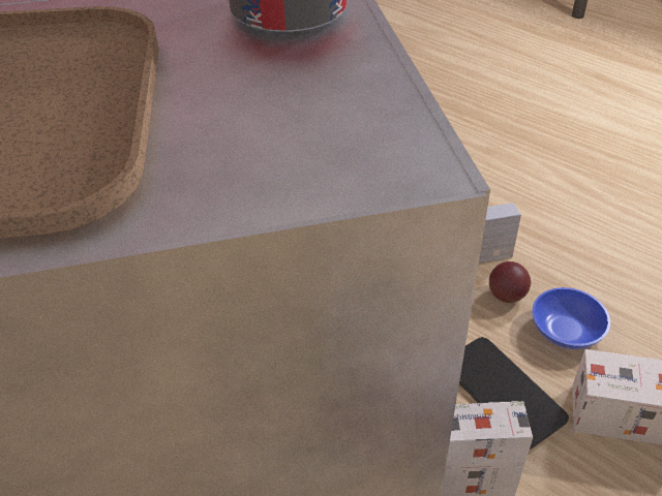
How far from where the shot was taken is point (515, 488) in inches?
28.47

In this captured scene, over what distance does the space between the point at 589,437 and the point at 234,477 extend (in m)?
0.497

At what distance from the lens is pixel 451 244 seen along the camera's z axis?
0.396 metres

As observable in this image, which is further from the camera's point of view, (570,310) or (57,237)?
(570,310)

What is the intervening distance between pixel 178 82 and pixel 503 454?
449 millimetres

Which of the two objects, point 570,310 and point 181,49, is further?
point 570,310

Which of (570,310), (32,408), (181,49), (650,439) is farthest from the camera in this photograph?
(570,310)

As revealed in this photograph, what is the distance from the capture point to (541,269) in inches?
40.72

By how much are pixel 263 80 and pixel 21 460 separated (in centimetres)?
27.3

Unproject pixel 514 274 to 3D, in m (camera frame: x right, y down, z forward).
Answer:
(0.244, 0.035, 0.953)

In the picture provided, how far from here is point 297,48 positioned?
49.3 centimetres

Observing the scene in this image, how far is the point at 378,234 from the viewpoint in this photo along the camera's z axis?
0.378 metres

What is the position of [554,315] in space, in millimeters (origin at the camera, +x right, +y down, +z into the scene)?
(302, 91, 965)

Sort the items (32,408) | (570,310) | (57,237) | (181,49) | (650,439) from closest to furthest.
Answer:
1. (57,237)
2. (32,408)
3. (181,49)
4. (650,439)
5. (570,310)

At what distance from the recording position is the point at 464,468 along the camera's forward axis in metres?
0.692

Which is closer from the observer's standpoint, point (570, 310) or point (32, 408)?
point (32, 408)

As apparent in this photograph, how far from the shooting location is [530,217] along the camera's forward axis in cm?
111.5

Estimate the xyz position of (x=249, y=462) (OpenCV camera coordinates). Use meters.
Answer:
(-0.055, 0.147, 0.499)

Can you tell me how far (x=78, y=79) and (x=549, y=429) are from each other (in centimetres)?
64.1

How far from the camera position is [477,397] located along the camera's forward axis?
871 mm

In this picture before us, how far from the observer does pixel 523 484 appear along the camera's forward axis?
796mm

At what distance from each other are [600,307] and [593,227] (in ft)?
0.632

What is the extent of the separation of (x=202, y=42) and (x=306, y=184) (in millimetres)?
173
